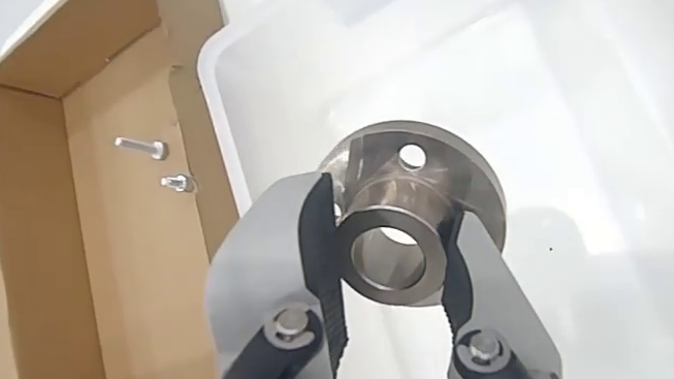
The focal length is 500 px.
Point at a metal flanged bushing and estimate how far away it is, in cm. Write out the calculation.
Pixel: (405, 181)
Opposite edges: (400, 121), (435, 302)
Span in pixels = √((435 - 400)² + (302 - 121)²) = 184 px
True span ≈ 5.0 cm
Depth = focal length × true span / span in pixels = 500 × 5.0 / 184 = 13.6 cm
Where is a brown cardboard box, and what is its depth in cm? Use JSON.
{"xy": [88, 260], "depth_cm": 42.8}
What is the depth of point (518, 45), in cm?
27.3
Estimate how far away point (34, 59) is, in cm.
40.3
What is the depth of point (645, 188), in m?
0.240
